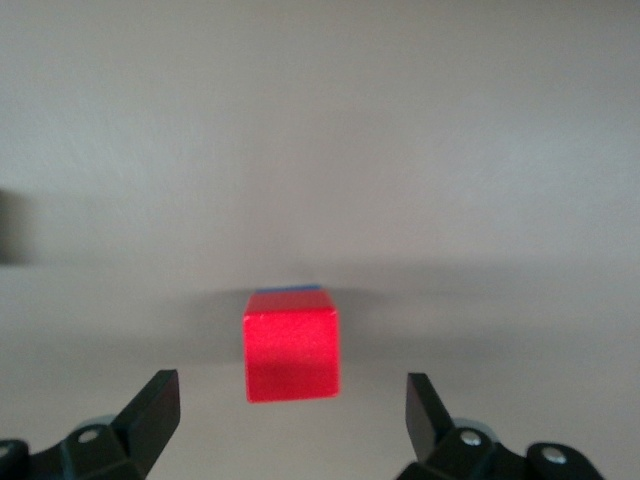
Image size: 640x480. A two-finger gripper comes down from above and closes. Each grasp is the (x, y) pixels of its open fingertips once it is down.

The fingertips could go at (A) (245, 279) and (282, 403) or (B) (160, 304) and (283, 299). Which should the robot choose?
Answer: A

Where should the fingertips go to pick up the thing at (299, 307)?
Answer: [[231, 345], [350, 335]]

